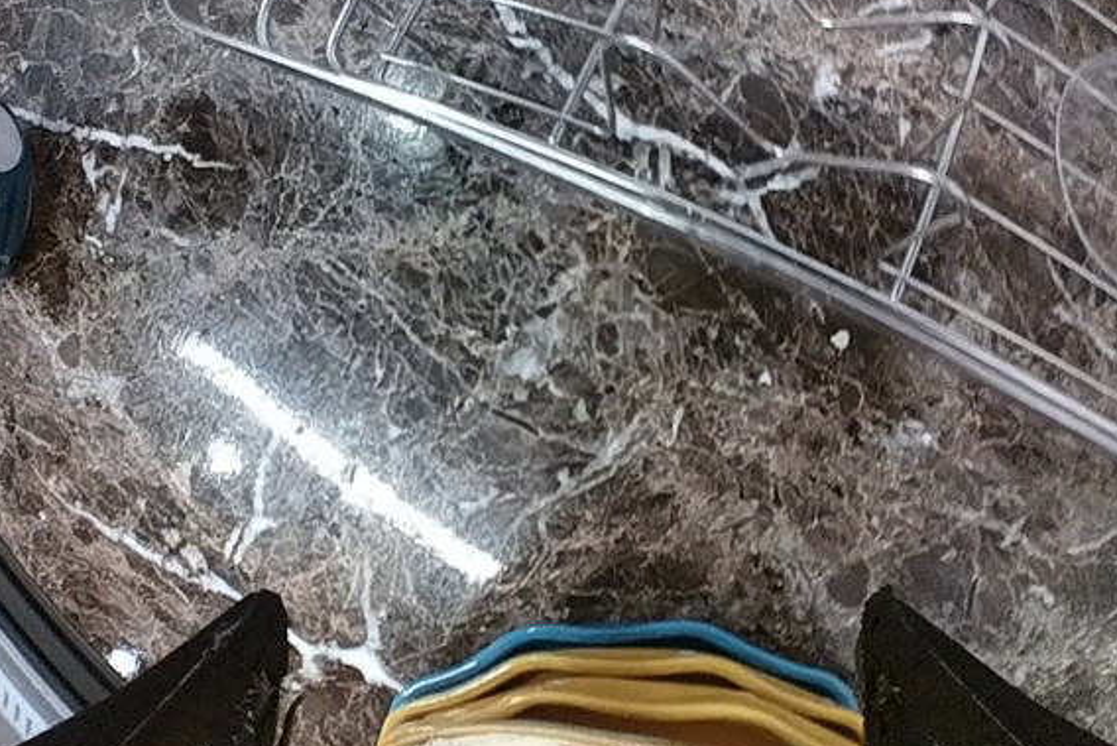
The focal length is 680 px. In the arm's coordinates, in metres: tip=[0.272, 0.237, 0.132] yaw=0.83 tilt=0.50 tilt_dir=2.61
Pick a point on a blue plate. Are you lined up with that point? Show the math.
Blue plate: pixel (675, 634)
Going straight down, the gripper lands at: (617, 480)
Gap right in the picture ~ 0.019 m
Gap up in the picture ~ -0.043 m
Picture right, in the arm's axes = (cos(yaw), sin(yaw)) = (cos(0.83), sin(0.83)) = (0.675, 0.738)
Picture up, in the arm's axes = (-sin(yaw), cos(yaw)) = (-0.738, 0.675)
Move = gap right * picture right + gap up * picture up = 0.019 * (0.675, 0.738) + (-0.043) * (-0.738, 0.675) = (0.045, -0.015) m
New position = tip + move = (0.272, 0.237) + (0.045, -0.015) = (0.317, 0.222) m
Distance to move = sqrt(0.045**2 + (-0.015)**2) = 0.047 m
Lined up (within 0.02 m)? 0.047 >= 0.02, so no
